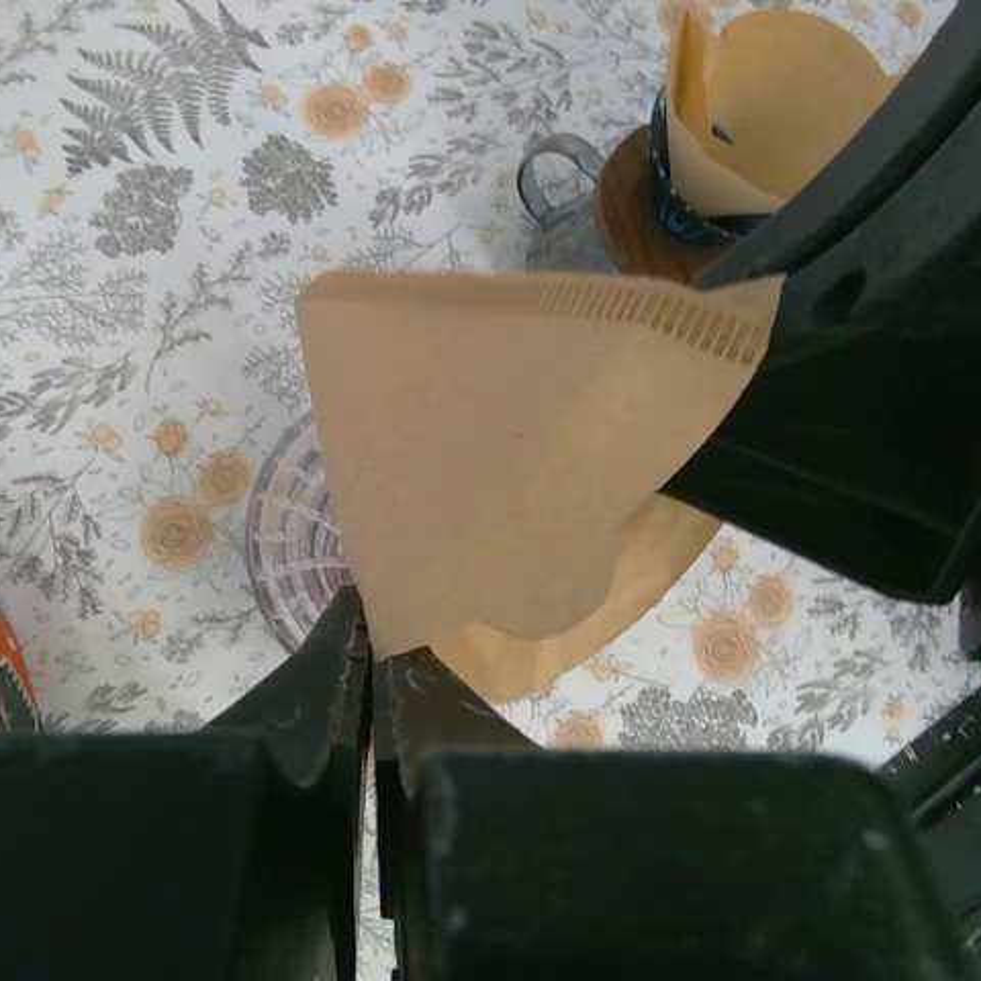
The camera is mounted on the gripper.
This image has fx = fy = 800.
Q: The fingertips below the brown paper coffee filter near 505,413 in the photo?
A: Yes.
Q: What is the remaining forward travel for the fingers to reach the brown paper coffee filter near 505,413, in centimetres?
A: It's 1.0 cm.
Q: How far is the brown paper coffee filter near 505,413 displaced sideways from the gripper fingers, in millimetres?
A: Looks like 22 mm to the right.
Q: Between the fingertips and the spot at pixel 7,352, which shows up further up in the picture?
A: In the picture, the spot at pixel 7,352 appears further up.
